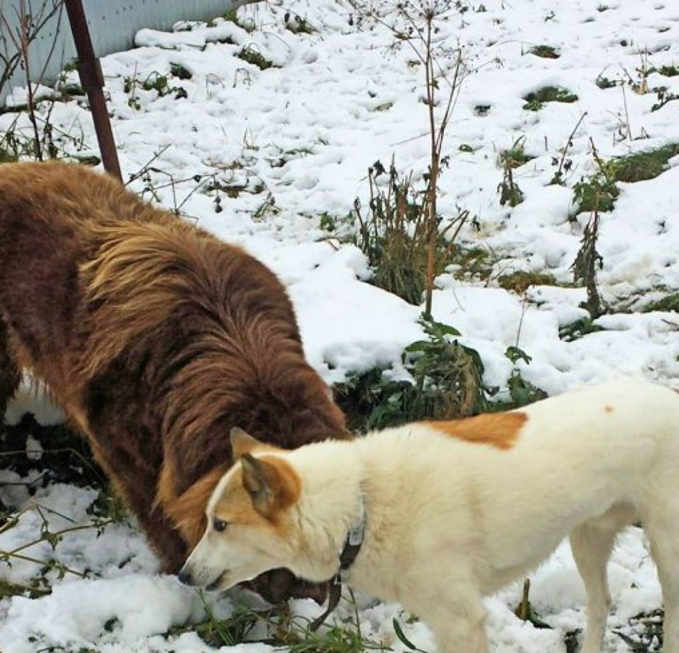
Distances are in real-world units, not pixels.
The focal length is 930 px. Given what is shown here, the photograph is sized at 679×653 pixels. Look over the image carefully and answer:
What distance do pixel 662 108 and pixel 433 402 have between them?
4339 mm

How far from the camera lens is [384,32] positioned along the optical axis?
33.4 feet

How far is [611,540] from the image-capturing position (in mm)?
3106

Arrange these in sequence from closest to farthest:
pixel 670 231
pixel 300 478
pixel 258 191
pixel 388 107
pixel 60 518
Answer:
pixel 300 478 → pixel 60 518 → pixel 670 231 → pixel 258 191 → pixel 388 107

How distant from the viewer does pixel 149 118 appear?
7.85 m

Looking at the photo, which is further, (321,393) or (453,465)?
(321,393)

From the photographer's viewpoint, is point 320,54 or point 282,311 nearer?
point 282,311

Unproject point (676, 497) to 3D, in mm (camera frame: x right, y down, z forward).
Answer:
(1047, 531, 2851)

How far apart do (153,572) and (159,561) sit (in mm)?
48

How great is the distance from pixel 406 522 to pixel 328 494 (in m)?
0.25

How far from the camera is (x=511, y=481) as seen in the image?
2687 mm

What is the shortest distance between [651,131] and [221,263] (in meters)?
4.50

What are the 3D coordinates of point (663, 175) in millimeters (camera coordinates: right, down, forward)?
(2192, -1018, 6332)

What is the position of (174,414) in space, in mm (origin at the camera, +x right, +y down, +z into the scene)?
(-566, 304, 3192)

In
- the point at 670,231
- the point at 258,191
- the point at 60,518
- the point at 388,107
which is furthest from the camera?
the point at 388,107

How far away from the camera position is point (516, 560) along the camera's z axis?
2770 millimetres

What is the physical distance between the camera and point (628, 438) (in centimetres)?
279

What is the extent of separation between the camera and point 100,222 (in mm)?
3855

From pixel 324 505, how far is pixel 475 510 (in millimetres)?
446

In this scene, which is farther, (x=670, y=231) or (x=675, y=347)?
(x=670, y=231)

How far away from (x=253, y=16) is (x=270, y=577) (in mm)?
8034

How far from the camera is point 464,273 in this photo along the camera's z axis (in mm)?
5665

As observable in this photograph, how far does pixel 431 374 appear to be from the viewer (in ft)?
13.8
